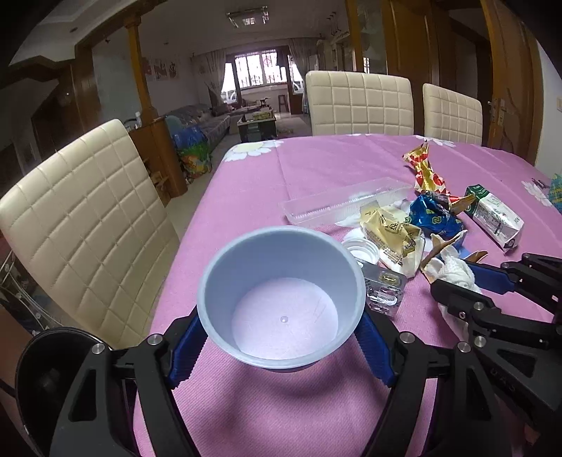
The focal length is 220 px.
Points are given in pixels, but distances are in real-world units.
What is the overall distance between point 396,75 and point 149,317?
233.0 cm

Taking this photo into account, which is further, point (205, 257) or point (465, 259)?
point (205, 257)

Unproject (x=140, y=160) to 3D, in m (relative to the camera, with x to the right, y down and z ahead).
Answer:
(-0.352, -0.196, 0.431)

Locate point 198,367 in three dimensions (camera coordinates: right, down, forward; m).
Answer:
(-0.062, 0.097, 0.134)

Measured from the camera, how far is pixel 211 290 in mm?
111

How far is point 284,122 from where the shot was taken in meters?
4.179

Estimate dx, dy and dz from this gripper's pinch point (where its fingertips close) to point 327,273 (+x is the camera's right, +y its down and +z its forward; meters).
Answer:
(0.028, -0.014, -0.002)

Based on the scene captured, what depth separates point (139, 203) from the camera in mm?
437

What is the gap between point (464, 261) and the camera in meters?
0.119

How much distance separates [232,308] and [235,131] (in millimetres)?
4496

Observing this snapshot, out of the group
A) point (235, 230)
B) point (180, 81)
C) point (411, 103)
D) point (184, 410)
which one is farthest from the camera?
point (180, 81)

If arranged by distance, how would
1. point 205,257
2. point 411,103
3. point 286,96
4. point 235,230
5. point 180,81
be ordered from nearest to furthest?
point 205,257 < point 235,230 < point 411,103 < point 180,81 < point 286,96

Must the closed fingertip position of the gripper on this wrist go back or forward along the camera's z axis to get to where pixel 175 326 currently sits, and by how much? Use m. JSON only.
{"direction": "back", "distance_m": 0.046}

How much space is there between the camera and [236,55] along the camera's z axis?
3.947m

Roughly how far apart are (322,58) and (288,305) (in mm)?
5430

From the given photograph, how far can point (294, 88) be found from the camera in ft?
15.029

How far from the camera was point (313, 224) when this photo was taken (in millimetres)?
241

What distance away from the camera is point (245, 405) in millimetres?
111

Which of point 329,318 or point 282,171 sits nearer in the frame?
point 329,318

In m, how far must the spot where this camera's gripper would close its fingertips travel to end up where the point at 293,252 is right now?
0.028

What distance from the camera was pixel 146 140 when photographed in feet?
5.476

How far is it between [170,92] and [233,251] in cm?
469.0

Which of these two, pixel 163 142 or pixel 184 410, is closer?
pixel 184 410

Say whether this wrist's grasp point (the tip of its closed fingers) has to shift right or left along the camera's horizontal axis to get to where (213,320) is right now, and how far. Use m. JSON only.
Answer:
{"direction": "left", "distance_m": 0.033}

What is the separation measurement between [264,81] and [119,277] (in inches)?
230.10

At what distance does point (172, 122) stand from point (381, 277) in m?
2.724

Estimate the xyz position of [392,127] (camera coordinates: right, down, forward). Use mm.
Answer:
(398, -399, 628)
